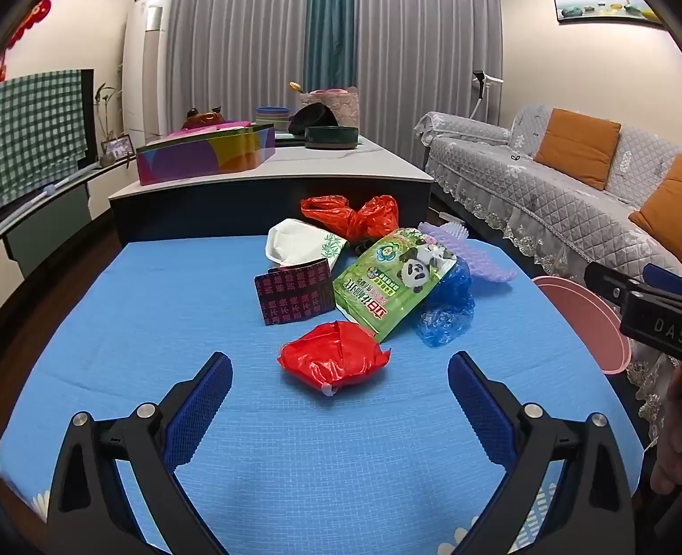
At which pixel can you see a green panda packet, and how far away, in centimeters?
(385, 285), 27.3 centimeters

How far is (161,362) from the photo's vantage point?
0.680 ft

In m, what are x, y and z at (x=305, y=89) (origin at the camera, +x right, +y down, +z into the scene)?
(-0.277, -1.440, 1.716)

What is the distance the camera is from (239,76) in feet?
5.25

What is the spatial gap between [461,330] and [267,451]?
0.21 m

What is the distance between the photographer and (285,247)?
31.6 centimetres

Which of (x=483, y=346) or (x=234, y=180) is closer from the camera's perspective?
(x=483, y=346)

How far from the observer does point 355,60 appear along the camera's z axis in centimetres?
160.8

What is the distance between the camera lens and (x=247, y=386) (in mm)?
201

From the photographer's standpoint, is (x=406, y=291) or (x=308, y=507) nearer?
(x=308, y=507)

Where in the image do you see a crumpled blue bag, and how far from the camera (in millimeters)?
(449, 307), 260 millimeters

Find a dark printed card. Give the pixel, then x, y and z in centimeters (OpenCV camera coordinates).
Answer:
[295, 292], at (-4.4, 1.4, 25.8)

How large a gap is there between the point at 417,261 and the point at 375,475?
0.648 ft

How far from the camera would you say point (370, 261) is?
29.5cm

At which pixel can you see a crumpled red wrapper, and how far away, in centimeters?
[335,358], 19.3 centimeters

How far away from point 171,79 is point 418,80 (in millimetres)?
2050

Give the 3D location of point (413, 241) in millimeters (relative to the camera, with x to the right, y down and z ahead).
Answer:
(76, -38, 278)

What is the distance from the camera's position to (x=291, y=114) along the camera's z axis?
0.81 meters

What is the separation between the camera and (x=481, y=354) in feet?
0.76

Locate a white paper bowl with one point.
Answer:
(297,247)

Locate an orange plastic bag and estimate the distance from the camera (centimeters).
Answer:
(354, 214), 36.0 centimeters

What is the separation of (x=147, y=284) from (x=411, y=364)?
0.34 meters

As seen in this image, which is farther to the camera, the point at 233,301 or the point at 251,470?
the point at 233,301
